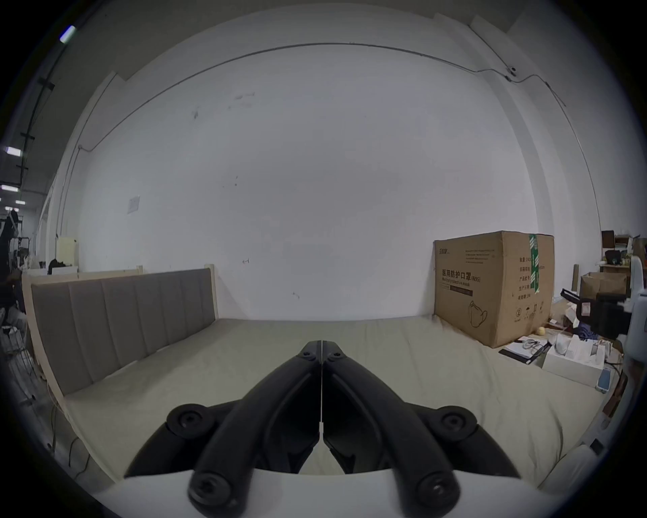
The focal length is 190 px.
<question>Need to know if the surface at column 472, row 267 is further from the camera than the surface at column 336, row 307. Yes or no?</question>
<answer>No</answer>
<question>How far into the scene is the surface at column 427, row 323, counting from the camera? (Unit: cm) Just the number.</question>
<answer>96.5</answer>
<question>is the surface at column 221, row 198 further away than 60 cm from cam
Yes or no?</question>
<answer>Yes</answer>
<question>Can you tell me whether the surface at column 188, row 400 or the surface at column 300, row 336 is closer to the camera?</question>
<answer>surface at column 188, row 400</answer>
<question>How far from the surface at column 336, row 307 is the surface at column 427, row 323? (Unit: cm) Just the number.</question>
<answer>56.5</answer>
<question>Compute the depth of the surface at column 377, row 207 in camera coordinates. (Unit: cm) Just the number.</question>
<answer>117.0</answer>
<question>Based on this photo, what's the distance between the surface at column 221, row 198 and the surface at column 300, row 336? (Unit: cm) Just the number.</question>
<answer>106.8</answer>
